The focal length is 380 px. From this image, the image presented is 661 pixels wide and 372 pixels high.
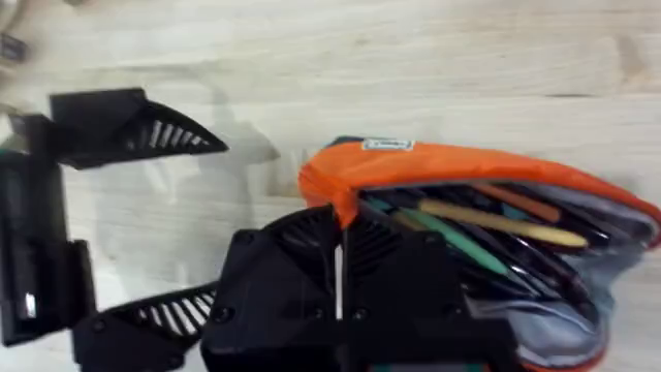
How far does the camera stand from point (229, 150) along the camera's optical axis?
37.5 centimetres

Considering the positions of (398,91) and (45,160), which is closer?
(45,160)

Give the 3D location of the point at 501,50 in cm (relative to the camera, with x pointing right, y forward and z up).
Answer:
(13.7, 31.0, 10.7)

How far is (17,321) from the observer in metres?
0.191

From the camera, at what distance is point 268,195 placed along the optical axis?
0.357 meters

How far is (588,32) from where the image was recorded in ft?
0.961

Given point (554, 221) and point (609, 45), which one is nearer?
point (554, 221)

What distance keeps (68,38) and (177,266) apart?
324 millimetres

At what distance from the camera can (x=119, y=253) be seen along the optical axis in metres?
0.399

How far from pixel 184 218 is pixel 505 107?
0.314 m

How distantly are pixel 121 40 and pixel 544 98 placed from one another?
1.468 ft

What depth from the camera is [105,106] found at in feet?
0.766

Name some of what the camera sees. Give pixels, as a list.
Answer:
- yellow pen (507, 223)
- bag (453, 164)

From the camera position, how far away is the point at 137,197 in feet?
1.315

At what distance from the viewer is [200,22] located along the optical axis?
40.7 centimetres

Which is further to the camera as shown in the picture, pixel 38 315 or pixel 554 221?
pixel 554 221

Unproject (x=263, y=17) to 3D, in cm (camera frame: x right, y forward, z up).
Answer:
(-7.2, 38.4, 16.6)

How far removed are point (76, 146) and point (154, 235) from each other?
0.185 m
